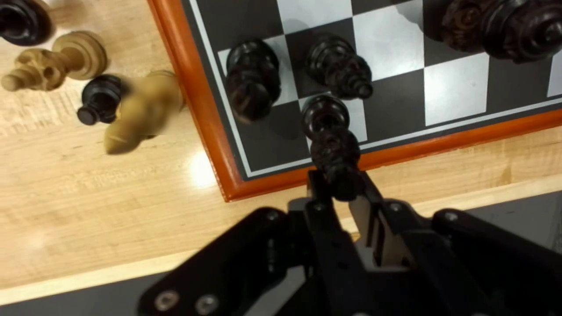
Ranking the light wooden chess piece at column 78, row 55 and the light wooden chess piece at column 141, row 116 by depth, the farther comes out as the light wooden chess piece at column 78, row 55.
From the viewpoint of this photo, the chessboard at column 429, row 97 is 20.6 cm away.
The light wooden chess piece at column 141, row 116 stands 8.4 cm high.
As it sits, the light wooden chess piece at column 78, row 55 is 6.7 cm tall.
